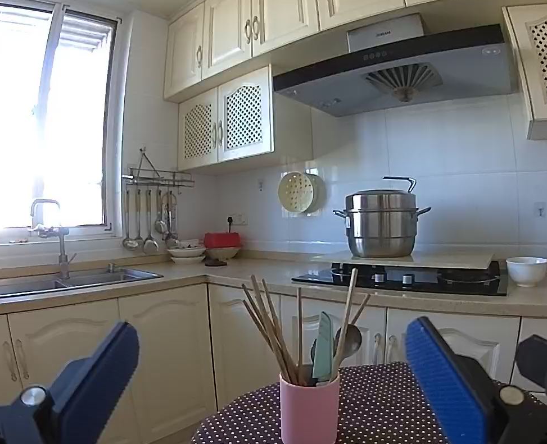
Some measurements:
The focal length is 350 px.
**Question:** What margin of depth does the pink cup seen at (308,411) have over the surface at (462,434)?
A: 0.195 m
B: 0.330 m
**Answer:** B

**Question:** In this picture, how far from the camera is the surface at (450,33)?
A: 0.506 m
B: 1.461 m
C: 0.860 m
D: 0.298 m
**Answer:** C

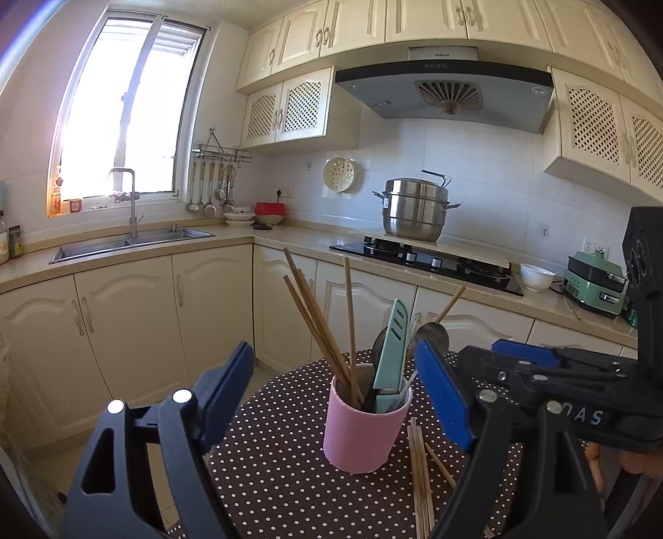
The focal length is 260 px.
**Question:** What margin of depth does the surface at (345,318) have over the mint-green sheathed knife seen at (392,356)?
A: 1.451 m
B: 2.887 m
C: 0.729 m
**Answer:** C

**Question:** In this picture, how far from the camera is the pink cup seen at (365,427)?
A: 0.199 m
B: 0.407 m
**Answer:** A

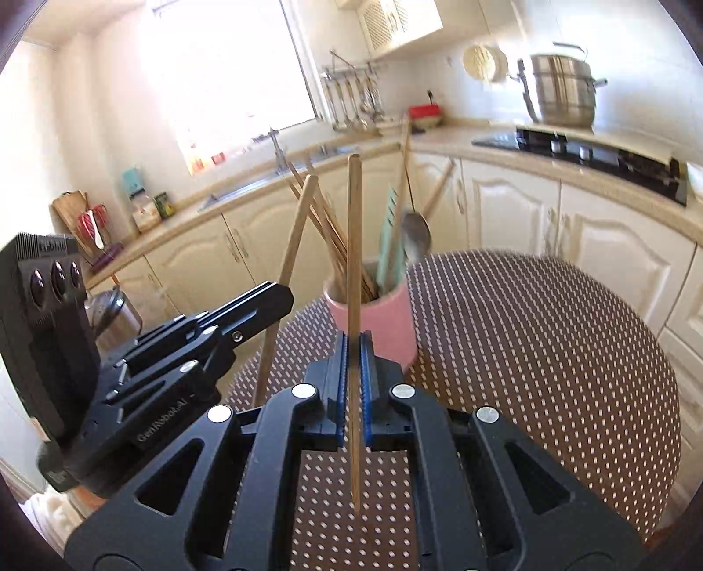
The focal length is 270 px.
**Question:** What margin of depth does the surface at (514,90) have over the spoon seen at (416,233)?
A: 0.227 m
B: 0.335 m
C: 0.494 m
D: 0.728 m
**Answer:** D

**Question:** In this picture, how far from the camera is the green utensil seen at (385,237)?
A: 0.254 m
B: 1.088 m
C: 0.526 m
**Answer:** A

